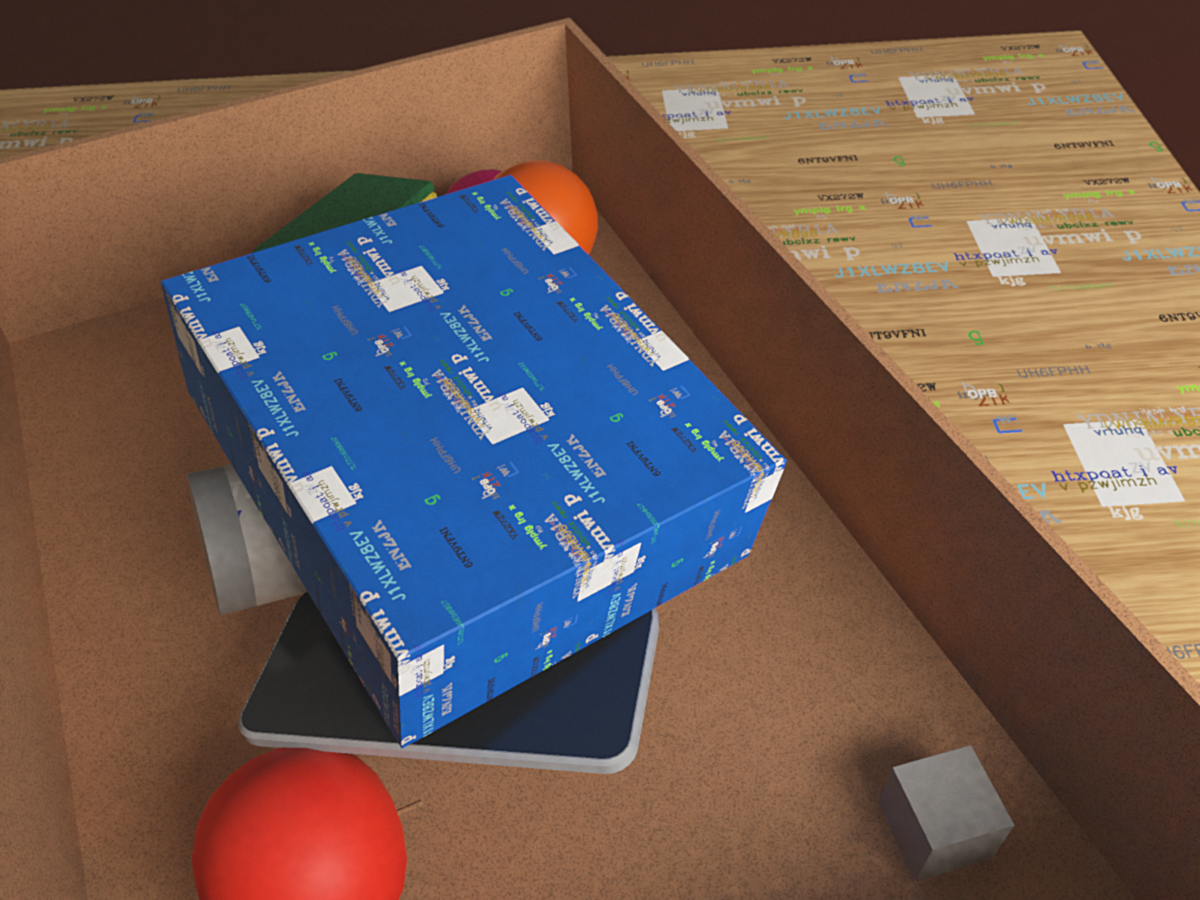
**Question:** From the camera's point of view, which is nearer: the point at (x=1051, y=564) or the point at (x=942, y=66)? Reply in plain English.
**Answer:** Of the point at (x=1051, y=564) and the point at (x=942, y=66), the one in front from the camera's view is the point at (x=1051, y=564).

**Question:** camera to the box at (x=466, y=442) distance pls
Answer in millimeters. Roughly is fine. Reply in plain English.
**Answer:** Seen from the camera, the box at (x=466, y=442) lies at a depth of 388 mm.

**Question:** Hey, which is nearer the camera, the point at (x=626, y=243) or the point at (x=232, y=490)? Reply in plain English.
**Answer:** Of the point at (x=626, y=243) and the point at (x=232, y=490), the one in front from the camera's view is the point at (x=232, y=490).

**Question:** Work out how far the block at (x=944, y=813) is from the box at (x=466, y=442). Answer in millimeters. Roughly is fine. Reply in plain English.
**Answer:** As the crow flies, the block at (x=944, y=813) to the box at (x=466, y=442) is 238 mm.

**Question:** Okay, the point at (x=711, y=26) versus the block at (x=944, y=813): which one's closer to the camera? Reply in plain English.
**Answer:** The point at (x=711, y=26) and the block at (x=944, y=813) differ in depth, and the closer of them is the block at (x=944, y=813).

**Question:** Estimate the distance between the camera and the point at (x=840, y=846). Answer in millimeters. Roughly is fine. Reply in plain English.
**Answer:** From the lens, the point at (x=840, y=846) is about 450 mm away.

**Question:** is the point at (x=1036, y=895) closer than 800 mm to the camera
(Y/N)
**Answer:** Y.

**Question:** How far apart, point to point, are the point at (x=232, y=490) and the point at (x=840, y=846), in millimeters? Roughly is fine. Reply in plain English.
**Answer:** The 3D distance between the point at (x=232, y=490) and the point at (x=840, y=846) comes to 296 mm.

